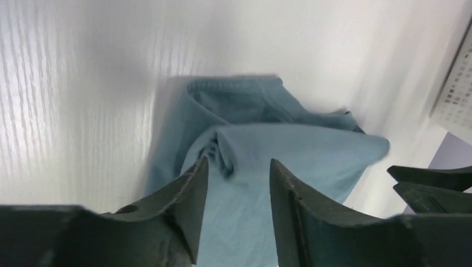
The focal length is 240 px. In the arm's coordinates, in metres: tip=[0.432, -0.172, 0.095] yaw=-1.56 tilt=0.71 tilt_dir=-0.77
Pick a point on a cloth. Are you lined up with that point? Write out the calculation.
Cloth: at (240, 122)
Going straight down, the gripper lands at: (194, 126)
Gap right in the image ≈ 0.050 m
Gap up in the image ≈ -0.009 m
Image right, in the arm's axes = (cos(yaw), sin(yaw)) = (cos(-1.56), sin(-1.56)) = (0.011, -1.000)
Image up, in the arm's axes = (-sin(yaw), cos(yaw)) = (1.000, 0.011)
Move = gap right · image right + gap up · image up = 0.050 · (0.011, -1.000) + (-0.009) · (1.000, 0.011) = (-0.008, -0.050) m
Goal = tip + move = (0.432, -0.172) + (-0.008, -0.050) = (0.424, -0.222) m
Length of the move = √((-0.008)² + (-0.050)²) = 0.051 m
Lined up (within 0.02 m)? 0.051 ≥ 0.02, so no
